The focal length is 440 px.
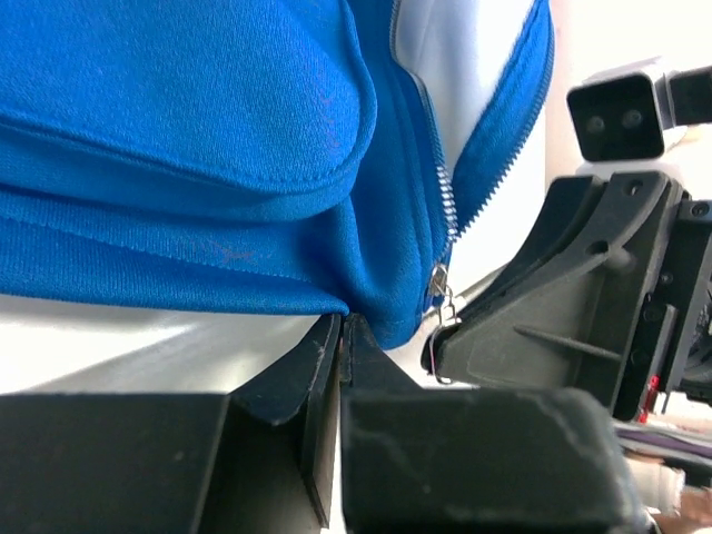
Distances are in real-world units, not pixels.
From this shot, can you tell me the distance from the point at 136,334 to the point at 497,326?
0.13 meters

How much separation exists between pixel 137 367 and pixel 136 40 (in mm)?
92

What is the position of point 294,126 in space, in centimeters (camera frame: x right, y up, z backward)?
(-1.7, 3.8, -11.2)

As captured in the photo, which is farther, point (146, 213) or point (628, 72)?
point (628, 72)

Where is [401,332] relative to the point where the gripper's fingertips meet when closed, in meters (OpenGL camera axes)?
(0.021, -0.004, -0.003)

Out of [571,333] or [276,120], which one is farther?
[571,333]

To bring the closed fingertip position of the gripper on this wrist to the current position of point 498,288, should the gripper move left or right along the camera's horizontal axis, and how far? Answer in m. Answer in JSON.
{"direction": "right", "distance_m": 0.063}

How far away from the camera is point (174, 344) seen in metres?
0.14

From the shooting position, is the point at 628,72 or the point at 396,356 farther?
the point at 396,356

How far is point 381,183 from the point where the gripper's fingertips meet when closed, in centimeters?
5.1

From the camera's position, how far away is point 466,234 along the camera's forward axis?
375mm

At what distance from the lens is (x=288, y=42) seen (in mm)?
109

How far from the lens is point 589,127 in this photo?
0.23 meters

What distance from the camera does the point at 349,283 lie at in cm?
14.7

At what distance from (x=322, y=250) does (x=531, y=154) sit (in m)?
0.49

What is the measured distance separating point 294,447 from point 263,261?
0.10 m

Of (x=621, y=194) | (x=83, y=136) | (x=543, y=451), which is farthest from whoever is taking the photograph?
(x=621, y=194)

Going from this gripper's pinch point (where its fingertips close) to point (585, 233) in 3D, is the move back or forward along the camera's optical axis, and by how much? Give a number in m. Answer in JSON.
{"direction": "forward", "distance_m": 0.037}

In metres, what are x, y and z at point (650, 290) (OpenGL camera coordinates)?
(0.122, -0.008, -0.180)

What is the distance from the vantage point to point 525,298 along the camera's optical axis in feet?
0.55

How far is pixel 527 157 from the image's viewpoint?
0.54 m

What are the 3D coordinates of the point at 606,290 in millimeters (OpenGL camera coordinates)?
(105, -8, -184)

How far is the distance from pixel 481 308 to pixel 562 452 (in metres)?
0.14

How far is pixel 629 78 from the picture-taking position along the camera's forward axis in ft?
0.68

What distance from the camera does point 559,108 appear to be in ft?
2.21

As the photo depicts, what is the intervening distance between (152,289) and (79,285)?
0.057 feet

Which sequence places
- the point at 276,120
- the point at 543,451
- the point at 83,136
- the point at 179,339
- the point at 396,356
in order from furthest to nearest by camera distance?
1. the point at 396,356
2. the point at 179,339
3. the point at 276,120
4. the point at 83,136
5. the point at 543,451
